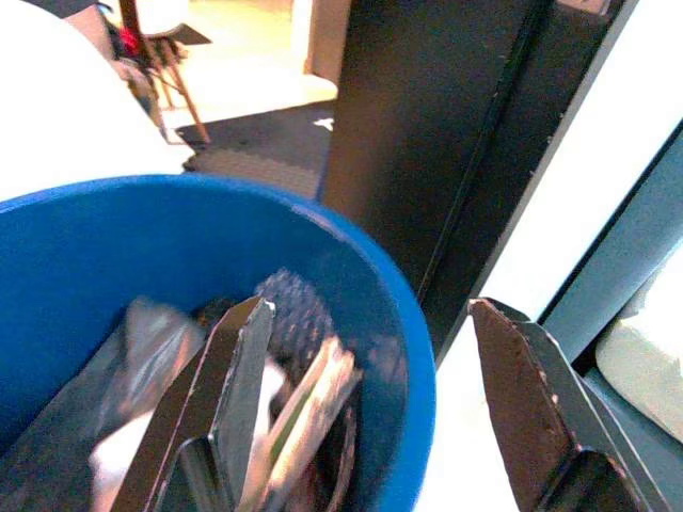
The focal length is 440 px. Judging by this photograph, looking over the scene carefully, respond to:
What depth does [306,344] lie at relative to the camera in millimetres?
300

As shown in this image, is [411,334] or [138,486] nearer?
[138,486]

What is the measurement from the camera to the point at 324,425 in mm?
249

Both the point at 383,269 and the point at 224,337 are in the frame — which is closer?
the point at 224,337

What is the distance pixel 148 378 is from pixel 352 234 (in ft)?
0.546

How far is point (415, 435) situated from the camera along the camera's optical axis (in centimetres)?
16.5

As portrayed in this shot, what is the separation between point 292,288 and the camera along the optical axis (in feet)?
1.064

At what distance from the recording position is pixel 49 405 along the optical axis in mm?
292

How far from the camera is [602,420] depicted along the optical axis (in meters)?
0.070

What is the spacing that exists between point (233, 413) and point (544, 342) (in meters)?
0.059

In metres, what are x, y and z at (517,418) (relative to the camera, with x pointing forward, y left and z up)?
(0.082, -0.033, -0.031)

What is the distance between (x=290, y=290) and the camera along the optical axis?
324 mm

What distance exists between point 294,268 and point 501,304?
236mm

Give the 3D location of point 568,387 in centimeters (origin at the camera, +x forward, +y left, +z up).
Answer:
(7.4, -3.8, -2.3)

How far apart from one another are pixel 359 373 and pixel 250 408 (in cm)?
18.5

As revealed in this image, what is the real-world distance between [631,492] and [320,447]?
0.209 m

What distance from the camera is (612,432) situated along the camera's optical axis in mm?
68

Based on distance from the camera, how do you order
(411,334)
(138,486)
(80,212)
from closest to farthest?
1. (138,486)
2. (411,334)
3. (80,212)

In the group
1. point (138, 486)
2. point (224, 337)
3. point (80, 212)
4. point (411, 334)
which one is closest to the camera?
point (138, 486)

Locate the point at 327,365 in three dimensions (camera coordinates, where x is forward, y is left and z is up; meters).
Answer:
(0.274, 0.011, -0.069)

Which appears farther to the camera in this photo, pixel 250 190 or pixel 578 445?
pixel 250 190

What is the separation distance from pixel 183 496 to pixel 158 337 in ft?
0.874

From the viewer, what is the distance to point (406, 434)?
16.5 cm
